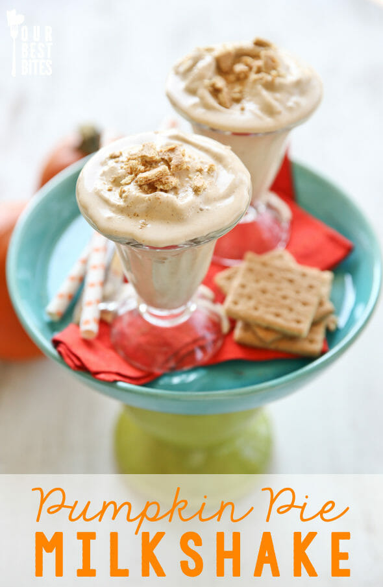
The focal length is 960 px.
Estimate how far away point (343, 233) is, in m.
0.70
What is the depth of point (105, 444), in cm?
78.9
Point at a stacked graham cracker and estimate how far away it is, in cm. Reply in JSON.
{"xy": [278, 303], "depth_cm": 63.3}
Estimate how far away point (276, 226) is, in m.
0.69
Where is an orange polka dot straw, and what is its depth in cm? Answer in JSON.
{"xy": [93, 287], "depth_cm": 63.8}
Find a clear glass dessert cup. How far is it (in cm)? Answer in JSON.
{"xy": [167, 305], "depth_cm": 60.6}
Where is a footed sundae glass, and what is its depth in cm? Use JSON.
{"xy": [164, 240], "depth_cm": 51.0}
